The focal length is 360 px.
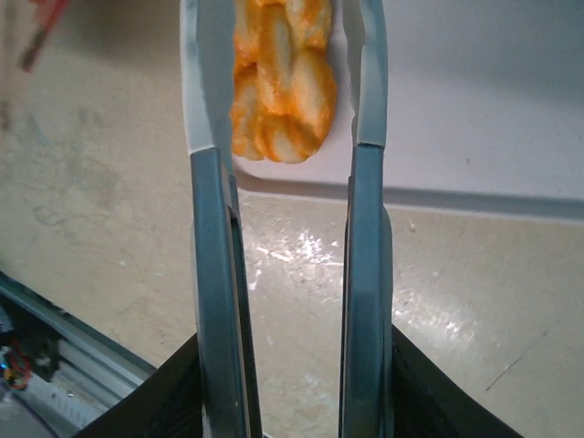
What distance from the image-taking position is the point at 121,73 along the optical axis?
0.274 meters

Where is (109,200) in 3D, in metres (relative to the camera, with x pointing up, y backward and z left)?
(0.015, -0.313, 0.161)

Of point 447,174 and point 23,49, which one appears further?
point 23,49

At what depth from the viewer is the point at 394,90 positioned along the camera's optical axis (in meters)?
0.192

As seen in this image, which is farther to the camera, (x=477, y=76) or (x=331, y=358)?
(x=331, y=358)

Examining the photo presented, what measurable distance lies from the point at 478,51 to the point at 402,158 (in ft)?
0.203

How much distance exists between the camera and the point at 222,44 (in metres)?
0.092

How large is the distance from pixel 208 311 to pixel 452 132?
16.4cm

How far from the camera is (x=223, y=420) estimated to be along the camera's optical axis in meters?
0.069

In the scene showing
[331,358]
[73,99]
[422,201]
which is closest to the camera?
[422,201]

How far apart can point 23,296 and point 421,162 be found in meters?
0.456

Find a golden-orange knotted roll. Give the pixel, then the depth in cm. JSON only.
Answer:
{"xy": [278, 87], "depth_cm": 19.3}

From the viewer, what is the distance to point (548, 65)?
16.2cm

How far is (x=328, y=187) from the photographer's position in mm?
221

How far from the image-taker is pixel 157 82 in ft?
0.859

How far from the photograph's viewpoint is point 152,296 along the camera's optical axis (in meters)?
0.316

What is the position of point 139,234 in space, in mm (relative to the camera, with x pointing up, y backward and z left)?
(-15, -306, 131)

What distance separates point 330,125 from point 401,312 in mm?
122
